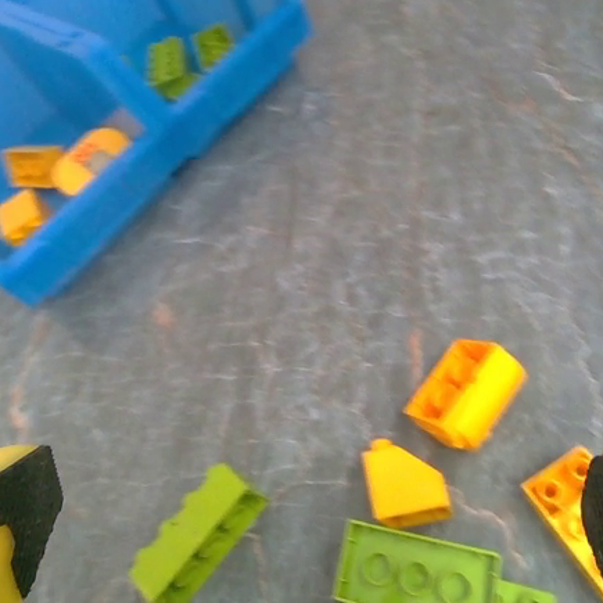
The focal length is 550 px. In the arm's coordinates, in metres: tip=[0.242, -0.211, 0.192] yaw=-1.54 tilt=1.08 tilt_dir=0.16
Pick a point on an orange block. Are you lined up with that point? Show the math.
Orange block: pixel (553, 491)
Going straight down, the gripper lands at: (426, 575)
Gap right in the image ≈ 0.057 m
Gap up in the image ≈ 0.030 m
Image right, in the arm's axes = (cos(yaw), sin(yaw)) = (cos(-1.54), sin(-1.54)) = (0.031, -1.000)
Image up, in the arm's axes = (-sin(yaw), cos(yaw)) = (1.000, 0.031)
Move = gap right * image right + gap up * image up = 0.057 * (0.031, -1.000) + 0.030 * (1.000, 0.031) = (0.032, -0.056) m
Target = tip + move = (0.242, -0.211) + (0.032, -0.056) = (0.274, -0.267) m
Length of the move = sqrt(0.032^2 + (-0.056)^2) = 0.064 m
Lined up (within 0.02 m)? 0.064 >= 0.02, so no
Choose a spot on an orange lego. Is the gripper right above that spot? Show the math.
Orange lego: pixel (467, 391)
Going straight down, the gripper lands at: (426, 575)
Gap right in the image ≈ 0.028 m
Gap up in the image ≈ 0.070 m
Image right, in the arm's axes = (cos(yaw), sin(yaw)) = (cos(-1.54), sin(-1.54)) = (0.031, -1.000)
Image up, in the arm's axes = (-sin(yaw), cos(yaw)) = (1.000, 0.031)
Move = gap right * image right + gap up * image up = 0.028 * (0.031, -1.000) + 0.070 * (1.000, 0.031) = (0.071, -0.026) m
Target = tip + move = (0.242, -0.211) + (0.071, -0.026) = (0.313, -0.237) m
Length of the move = sqrt(0.071^2 + (-0.026)^2) = 0.076 m
Lined up (within 0.02 m)? 0.076 >= 0.02, so no
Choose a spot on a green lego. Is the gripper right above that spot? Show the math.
Green lego: pixel (197, 539)
Going straight down, the gripper lands at: (426, 575)
Gap right in the image ≈ -0.100 m
Gap up in the image ≈ 0.016 m
Image right, in the arm's axes = (cos(yaw), sin(yaw)) = (cos(-1.54), sin(-1.54)) = (0.031, -1.000)
Image up, in the arm's axes = (-sin(yaw), cos(yaw)) = (1.000, 0.031)
Move = gap right * image right + gap up * image up = -0.100 * (0.031, -1.000) + 0.016 * (1.000, 0.031) = (0.013, 0.100) m
Target = tip + move = (0.242, -0.211) + (0.013, 0.100) = (0.255, -0.111) m
Length of the move = sqrt(0.013^2 + 0.100^2) = 0.101 m
Lined up (within 0.02 m)? 0.101 >= 0.02, so no
